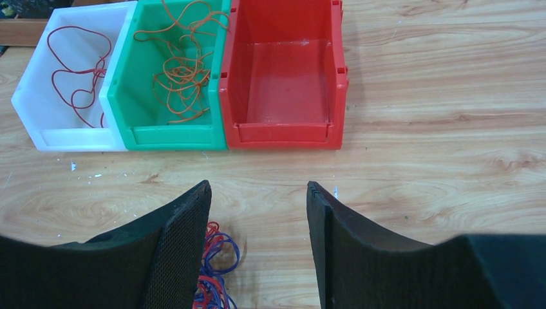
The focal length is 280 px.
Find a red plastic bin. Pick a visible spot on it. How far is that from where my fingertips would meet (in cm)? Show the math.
Where the fingertips would meet: pixel (259, 189), depth ≈ 14.9 cm
Red plastic bin: pixel (284, 135), depth ≈ 28.5 cm
Forward = object depth - fingertip depth = 28.5 - 14.9 = 13.6 cm
Right of the fingertips ≈ 2.0 cm
Down from the fingertips ≈ -3.7 cm
Distance = √(forward² + right² + down²) = √(13.6² + 2.0² + (-3.7)²) = 14.2 cm
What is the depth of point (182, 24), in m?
0.352
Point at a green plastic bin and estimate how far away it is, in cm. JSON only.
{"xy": [170, 136], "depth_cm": 30.3}
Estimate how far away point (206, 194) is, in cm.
13.6
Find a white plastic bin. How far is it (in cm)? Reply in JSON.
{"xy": [77, 138], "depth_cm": 32.1}
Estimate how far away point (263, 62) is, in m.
0.369
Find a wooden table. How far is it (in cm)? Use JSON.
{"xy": [438, 129], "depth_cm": 30.2}
